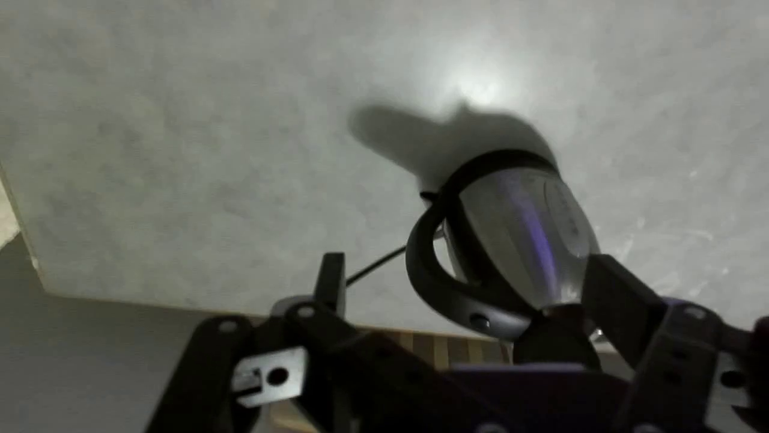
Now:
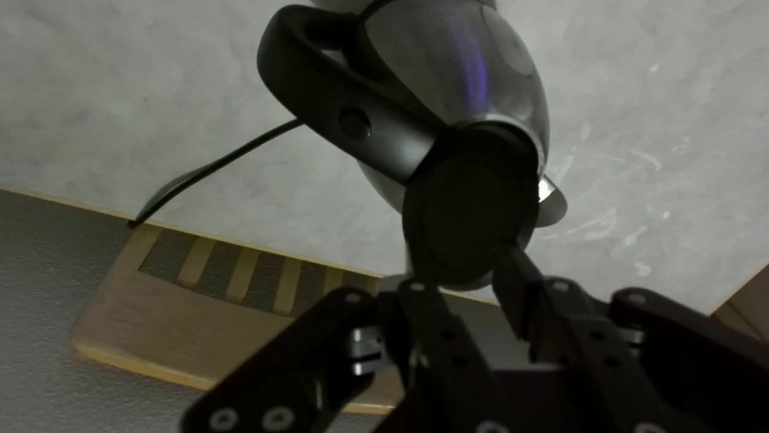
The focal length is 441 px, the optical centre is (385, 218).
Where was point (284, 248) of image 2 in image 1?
[402, 327]
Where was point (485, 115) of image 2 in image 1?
[559, 300]
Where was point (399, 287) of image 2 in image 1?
on the gripper
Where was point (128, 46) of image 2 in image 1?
[290, 218]
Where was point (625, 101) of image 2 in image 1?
[671, 198]
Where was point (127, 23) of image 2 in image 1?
[289, 205]
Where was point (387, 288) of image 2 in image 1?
on the gripper
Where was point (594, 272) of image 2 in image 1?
hidden
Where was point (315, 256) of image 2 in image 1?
[426, 330]
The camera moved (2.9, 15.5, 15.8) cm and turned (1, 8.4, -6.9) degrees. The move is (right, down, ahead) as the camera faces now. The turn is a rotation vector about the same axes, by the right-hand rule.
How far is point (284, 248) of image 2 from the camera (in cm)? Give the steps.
Match in image 1: (402, 327)
Lens distortion: small
Without the rotation = (402, 327) rotated by (-1, -8.4, 6.9) degrees = (323, 333)
Shift in y = 333 - 248 = 85 px
Pixels from centre = 333 - 218 = 115 px
Depth = (focal length × move down - pixels from centre × move ahead) / shift = (441 × 15.5 - 115 × 15.8) / 85 = (6835.5 - 1817) / 85 = 5018.5 / 85 = 59.0 cm
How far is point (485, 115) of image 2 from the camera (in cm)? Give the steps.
Match in image 1: (559, 300)
Lens distortion: small
Without the rotation = (559, 300) rotated by (-1, -8.4, 6.9) degrees = (478, 320)
Shift in y = 320 - 115 = 205 px
Pixels from centre = 320 - 218 = 102 px
Depth = (focal length × move down - pixels from centre × move ahead) / shift = (441 × 15.5 - 102 × 15.8) / 205 = (6835.5 - 1611.6) / 205 = 5223.9 / 205 = 25.5 cm
